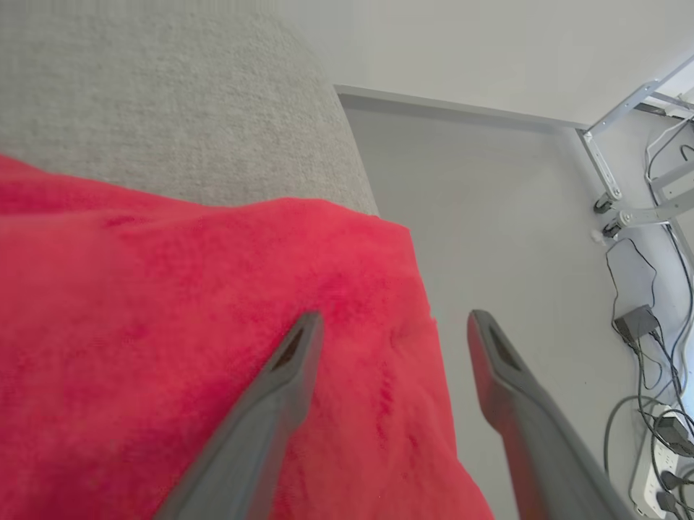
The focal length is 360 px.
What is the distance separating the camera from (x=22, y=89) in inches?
7.03

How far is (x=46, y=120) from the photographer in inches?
6.90

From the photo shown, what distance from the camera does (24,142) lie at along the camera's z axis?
168 millimetres

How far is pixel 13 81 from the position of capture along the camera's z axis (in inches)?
7.05

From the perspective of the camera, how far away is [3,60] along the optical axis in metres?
0.182

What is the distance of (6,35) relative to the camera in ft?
0.626

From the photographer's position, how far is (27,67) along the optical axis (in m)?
0.183
